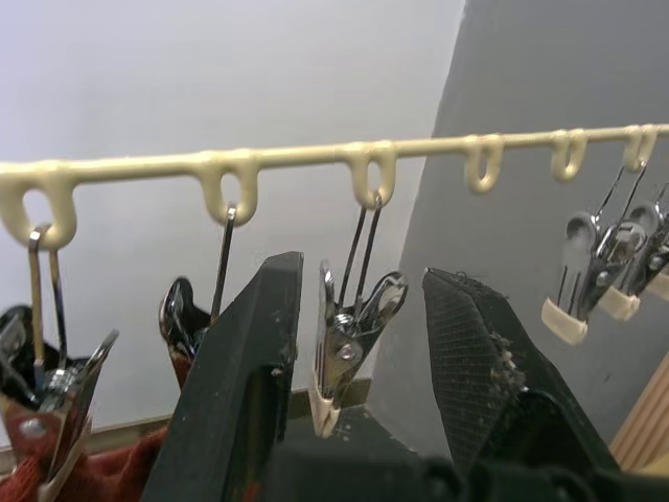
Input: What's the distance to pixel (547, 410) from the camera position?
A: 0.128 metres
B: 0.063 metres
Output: B
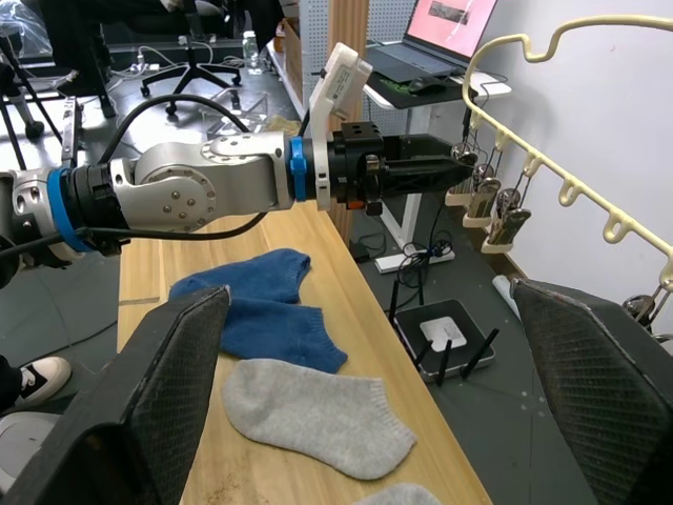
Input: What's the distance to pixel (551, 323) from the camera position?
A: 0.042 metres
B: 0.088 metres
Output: B
